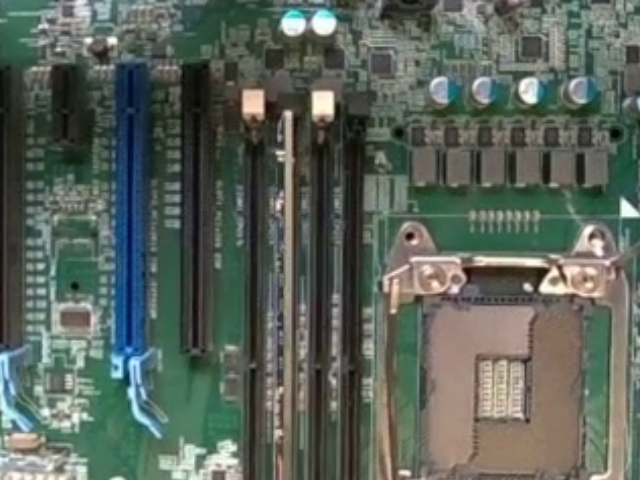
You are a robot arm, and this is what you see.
Determine whether the surface at x=474, y=237 is located at a distance greater than 0.1 metres from the camera.
A. Yes
B. No
A
Report the depth value at the surface at x=27, y=144.
A. 0.799 metres
B. 1.439 metres
C. 0.247 metres
D. 0.444 metres
C
the depth at the surface at x=82, y=231?
A. 0.432 metres
B. 0.748 metres
C. 0.249 metres
C
Estimate how far from the lens the surface at x=468, y=175 is.
A. 0.093 metres
B. 0.153 metres
C. 0.250 metres
D. 0.057 metres
C
The surface at x=497, y=462 — depth?
A. 0.257 metres
B. 0.546 metres
A
